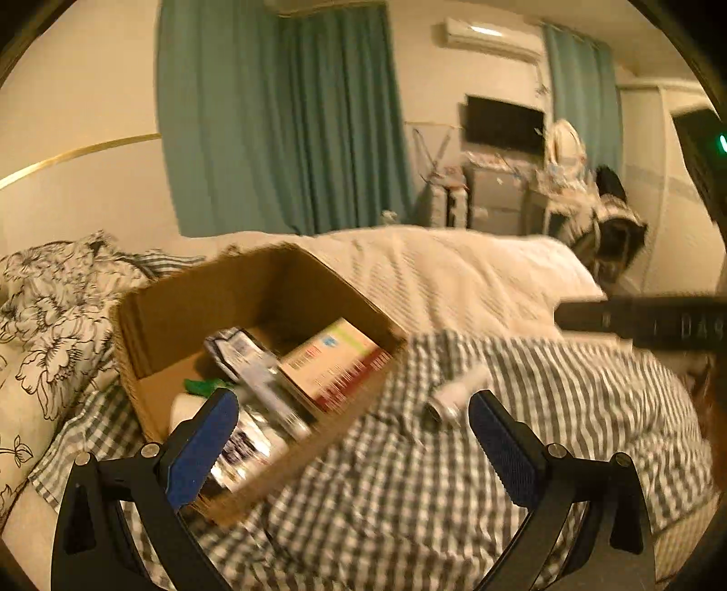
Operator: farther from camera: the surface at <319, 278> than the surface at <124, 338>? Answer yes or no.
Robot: yes
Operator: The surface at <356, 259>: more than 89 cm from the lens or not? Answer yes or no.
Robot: no
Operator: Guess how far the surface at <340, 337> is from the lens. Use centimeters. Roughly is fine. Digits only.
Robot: 31
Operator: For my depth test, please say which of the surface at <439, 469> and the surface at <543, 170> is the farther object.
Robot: surface at <543, 170>
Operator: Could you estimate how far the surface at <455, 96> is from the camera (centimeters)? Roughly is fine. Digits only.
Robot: 170
